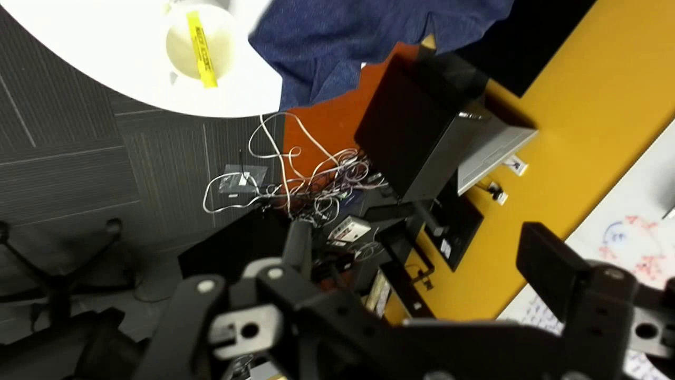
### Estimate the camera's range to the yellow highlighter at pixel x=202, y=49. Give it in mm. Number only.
455

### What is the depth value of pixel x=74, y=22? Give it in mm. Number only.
450

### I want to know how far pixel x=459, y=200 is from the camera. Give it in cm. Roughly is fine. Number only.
218

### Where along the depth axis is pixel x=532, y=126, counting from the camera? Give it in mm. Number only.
1814

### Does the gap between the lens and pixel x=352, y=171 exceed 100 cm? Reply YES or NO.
YES

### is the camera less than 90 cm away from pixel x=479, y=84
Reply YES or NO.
NO

